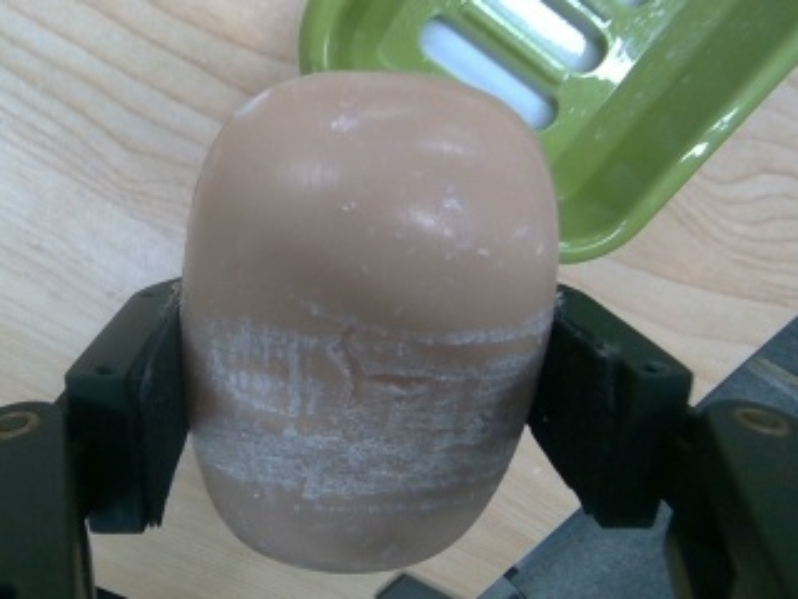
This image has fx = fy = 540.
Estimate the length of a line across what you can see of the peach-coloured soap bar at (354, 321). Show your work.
Real size ≈ 5.1 cm
Edges: (183, 307), (544, 337)
Size in pixels = √((544 - 183)² + (337 - 307)²) = 362 px
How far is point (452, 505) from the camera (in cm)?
8.2
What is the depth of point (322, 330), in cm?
7.0
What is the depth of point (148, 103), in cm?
15.2
